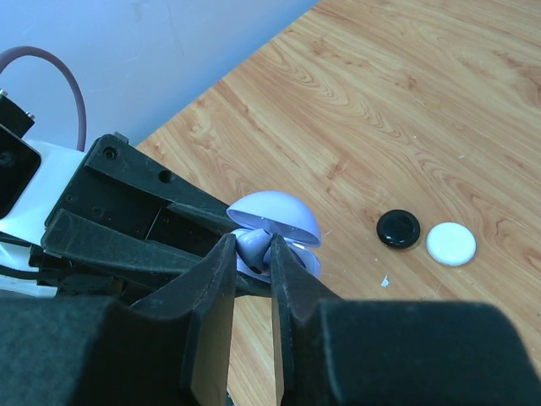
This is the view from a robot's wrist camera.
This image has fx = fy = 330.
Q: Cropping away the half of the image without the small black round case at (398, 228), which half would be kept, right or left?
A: right
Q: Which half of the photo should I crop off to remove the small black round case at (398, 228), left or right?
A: right
